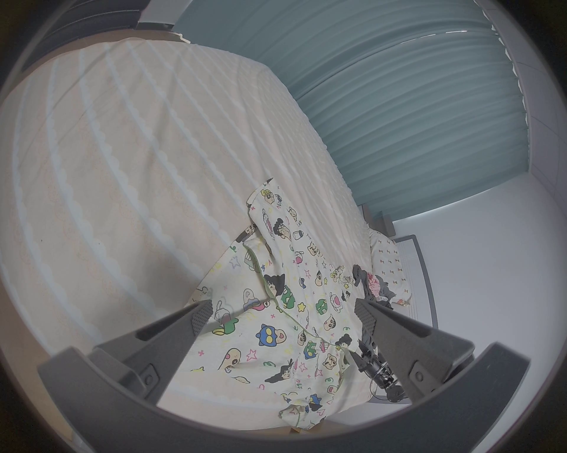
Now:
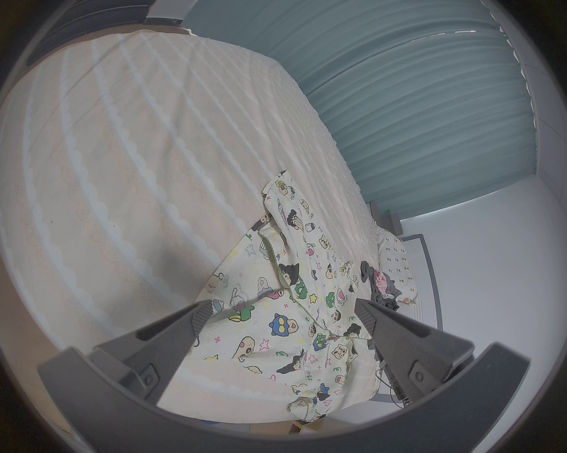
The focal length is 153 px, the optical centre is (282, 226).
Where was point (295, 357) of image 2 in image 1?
[283, 367]
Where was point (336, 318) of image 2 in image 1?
[330, 326]
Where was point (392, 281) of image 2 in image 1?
[386, 283]
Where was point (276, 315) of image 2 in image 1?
[263, 325]
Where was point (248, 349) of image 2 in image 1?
[234, 361]
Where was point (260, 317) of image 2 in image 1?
[246, 329]
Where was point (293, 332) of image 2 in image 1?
[281, 342]
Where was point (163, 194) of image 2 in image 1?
[145, 210]
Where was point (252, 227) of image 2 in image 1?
[237, 239]
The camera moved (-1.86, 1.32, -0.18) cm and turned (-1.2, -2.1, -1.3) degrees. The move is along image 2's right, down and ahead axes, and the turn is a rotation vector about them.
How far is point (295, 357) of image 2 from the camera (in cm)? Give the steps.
Same point in image 1: (283, 367)
Lens distortion: too large to triangulate
Depth ≈ 21.2 cm
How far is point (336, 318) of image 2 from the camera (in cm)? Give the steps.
Same point in image 1: (330, 326)
Lens distortion: too large to triangulate
Depth ≈ 40.6 cm
